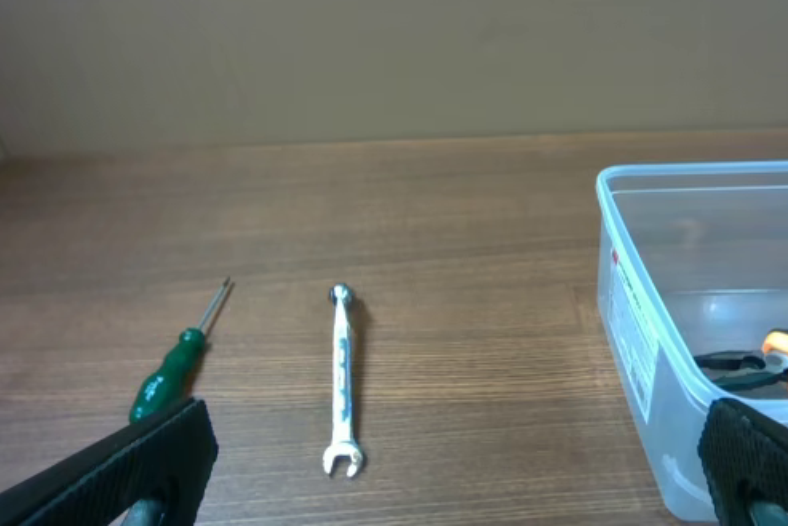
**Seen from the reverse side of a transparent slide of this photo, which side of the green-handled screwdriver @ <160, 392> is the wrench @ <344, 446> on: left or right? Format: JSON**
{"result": "left"}

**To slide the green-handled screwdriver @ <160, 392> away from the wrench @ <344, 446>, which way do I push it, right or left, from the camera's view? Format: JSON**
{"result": "left"}

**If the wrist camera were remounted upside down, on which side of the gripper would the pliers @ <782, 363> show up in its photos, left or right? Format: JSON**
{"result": "left"}

